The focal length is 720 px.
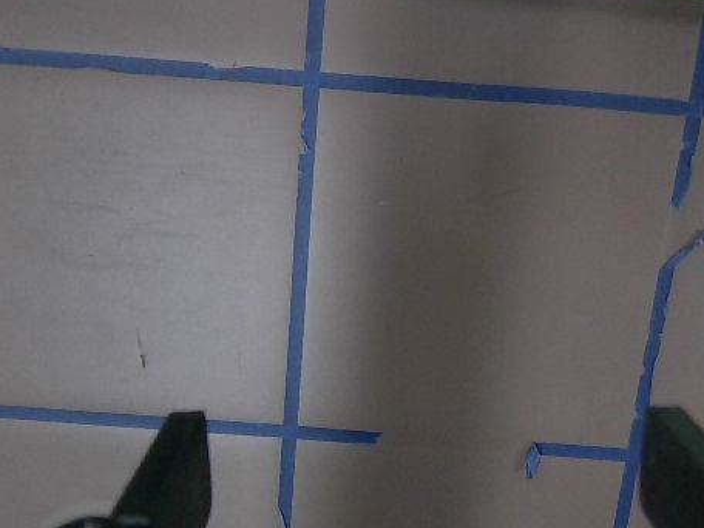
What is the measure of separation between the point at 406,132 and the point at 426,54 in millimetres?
48

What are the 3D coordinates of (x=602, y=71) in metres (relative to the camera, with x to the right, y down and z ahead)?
(0.155, -0.119, 0.441)

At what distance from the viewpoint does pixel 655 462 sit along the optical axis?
13.7 cm

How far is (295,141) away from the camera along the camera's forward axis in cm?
45.6

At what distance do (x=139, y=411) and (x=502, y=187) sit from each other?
0.946ft

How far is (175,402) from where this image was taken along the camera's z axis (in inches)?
19.67

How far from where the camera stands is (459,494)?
513 mm

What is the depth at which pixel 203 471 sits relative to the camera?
0.142 m

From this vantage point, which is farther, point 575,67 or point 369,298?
point 369,298

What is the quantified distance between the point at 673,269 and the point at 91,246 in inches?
14.99

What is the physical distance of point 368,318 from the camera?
48.3cm

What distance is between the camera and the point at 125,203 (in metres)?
0.467

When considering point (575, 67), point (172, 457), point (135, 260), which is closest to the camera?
point (172, 457)

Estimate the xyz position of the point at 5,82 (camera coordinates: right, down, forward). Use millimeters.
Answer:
(-215, -113, 452)

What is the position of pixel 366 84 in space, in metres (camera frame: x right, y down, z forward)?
(0.009, -0.112, 0.447)

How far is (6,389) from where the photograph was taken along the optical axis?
0.502 metres

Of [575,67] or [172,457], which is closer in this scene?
[172,457]

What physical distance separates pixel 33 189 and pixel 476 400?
32.3 cm

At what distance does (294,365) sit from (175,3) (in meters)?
0.242

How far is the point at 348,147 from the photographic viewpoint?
456mm

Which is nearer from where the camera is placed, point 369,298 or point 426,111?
point 426,111

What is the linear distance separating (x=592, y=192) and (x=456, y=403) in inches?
6.63

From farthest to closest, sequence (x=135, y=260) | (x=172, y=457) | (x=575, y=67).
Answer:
(x=135, y=260), (x=575, y=67), (x=172, y=457)
